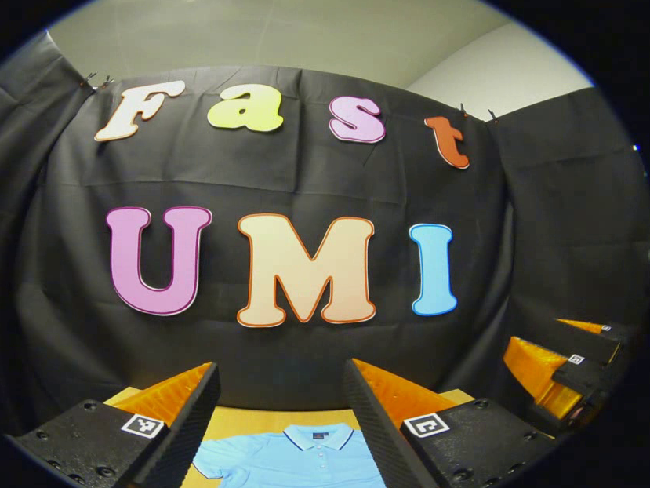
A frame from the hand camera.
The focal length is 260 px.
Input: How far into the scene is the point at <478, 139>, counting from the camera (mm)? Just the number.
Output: 787
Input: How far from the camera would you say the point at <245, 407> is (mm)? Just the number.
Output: 518
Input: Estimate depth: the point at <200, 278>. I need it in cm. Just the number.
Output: 53.0
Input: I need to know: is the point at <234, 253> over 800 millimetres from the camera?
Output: No.
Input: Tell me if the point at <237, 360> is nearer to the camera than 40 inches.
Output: Yes.
